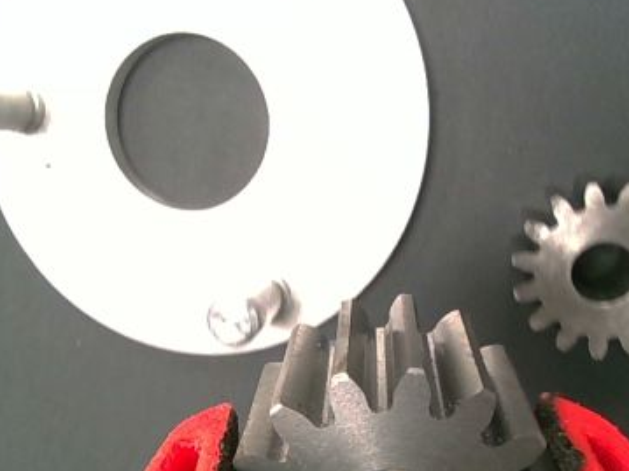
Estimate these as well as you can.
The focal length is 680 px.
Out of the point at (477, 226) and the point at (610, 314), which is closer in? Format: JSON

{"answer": "point at (610, 314)"}

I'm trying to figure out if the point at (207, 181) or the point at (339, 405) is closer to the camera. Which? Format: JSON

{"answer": "point at (339, 405)"}

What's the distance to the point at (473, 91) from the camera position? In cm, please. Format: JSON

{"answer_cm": 17.8}

